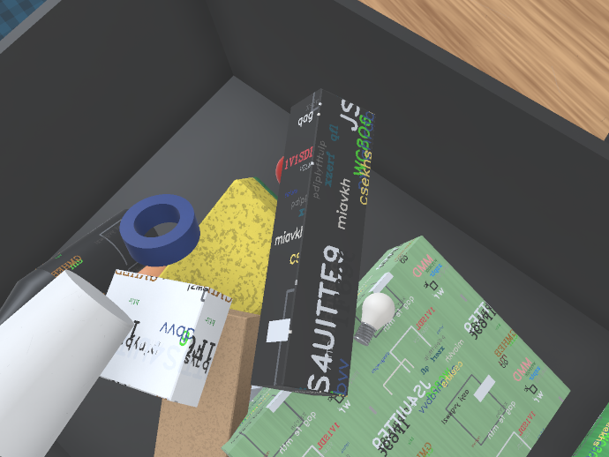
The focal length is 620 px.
Operator: Let me know the depth of the box seen at 316,250. In cm, please. Digits only.
Robot: 37.7
Operator: Let me know the depth of the spot at 448,235. In cm, please. Digits only.
Robot: 58.3
Operator: Let me know the depth of the cup seen at 38,368. In cm, please. Digits only.
Robot: 35.4
Operator: Let me know the depth of the bulb seen at 374,316. In cm, please. Digits only.
Robot: 41.3
Operator: Let me know the depth of the spot at 594,13. In cm, please. Digits only.
Robot: 66.3
Operator: Let me know the depth of the spot at 368,288. In cm, please. Digits only.
Robot: 45.2
